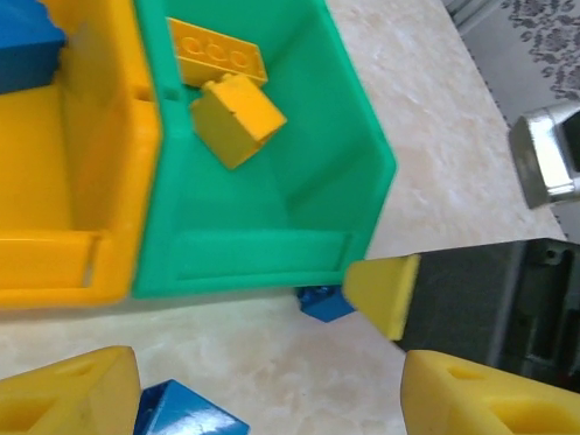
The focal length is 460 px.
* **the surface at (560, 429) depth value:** 3in
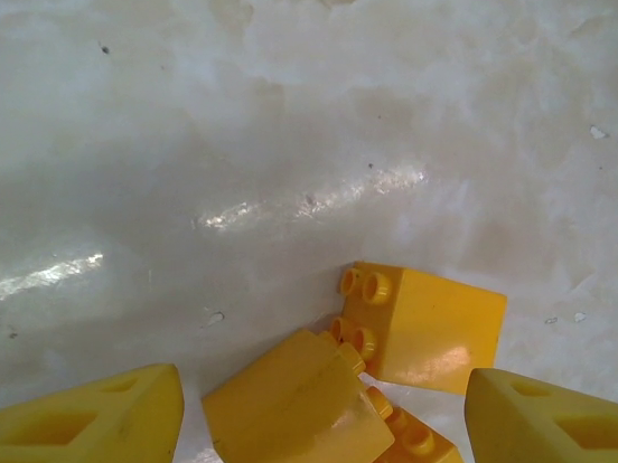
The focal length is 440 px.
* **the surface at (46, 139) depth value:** 5in
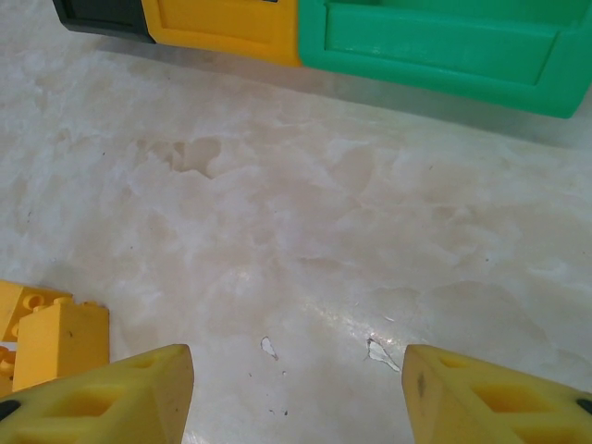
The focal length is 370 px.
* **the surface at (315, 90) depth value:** 8in
